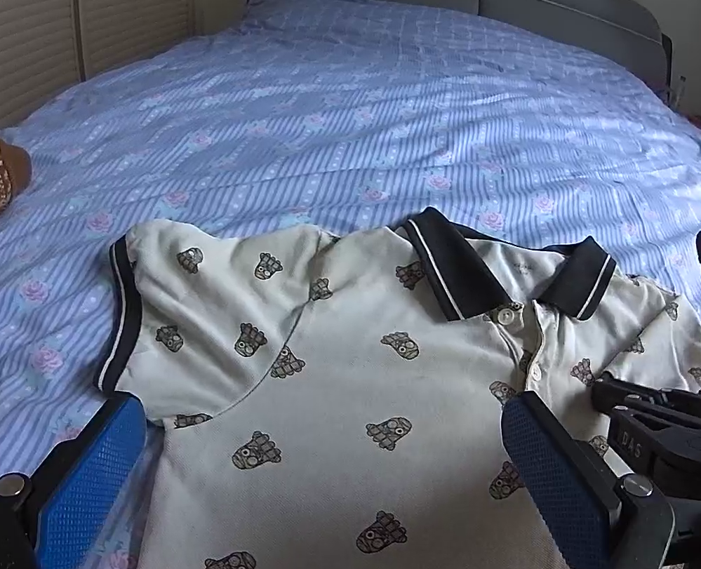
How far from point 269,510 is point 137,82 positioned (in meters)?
0.711

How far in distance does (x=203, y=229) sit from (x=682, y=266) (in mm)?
437

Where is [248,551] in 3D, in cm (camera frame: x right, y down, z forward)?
(-4.2, 11.7, 15.8)

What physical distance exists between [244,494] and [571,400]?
19.1 centimetres

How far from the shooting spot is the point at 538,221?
36.1 centimetres

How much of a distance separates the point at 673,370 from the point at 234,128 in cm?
48.5

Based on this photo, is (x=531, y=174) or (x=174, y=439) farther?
(x=531, y=174)

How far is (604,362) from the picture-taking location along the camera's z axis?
0.250 meters

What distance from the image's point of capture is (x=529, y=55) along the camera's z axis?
3.596 feet

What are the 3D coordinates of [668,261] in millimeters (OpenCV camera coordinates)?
(307, -20, 333)

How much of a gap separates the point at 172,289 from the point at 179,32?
2.096 m

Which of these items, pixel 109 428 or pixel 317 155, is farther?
pixel 317 155

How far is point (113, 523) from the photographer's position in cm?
15.3

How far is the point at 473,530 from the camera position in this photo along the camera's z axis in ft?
0.575

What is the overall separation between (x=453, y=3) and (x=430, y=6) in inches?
5.22

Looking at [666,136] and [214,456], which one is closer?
[214,456]

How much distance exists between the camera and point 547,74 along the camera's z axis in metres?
0.998

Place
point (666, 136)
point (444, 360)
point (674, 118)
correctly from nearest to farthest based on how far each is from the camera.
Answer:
point (444, 360), point (666, 136), point (674, 118)

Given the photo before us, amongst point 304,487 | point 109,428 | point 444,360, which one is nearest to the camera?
point 109,428

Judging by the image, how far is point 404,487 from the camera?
7.47 inches

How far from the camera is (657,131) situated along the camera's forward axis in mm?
797

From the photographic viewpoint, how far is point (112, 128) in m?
0.449

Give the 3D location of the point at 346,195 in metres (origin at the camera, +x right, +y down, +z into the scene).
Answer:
(-0.003, -0.073, 0.350)
